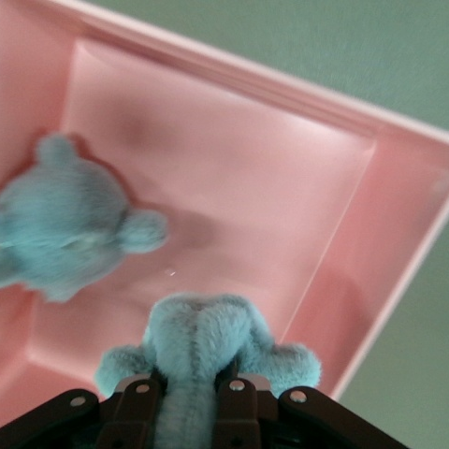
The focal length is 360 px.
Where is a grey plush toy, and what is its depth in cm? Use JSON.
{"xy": [63, 224], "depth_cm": 21.5}
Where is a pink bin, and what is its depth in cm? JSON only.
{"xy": [306, 198], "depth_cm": 26.4}
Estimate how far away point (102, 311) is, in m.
0.32
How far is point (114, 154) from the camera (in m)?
0.27
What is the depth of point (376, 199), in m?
0.23
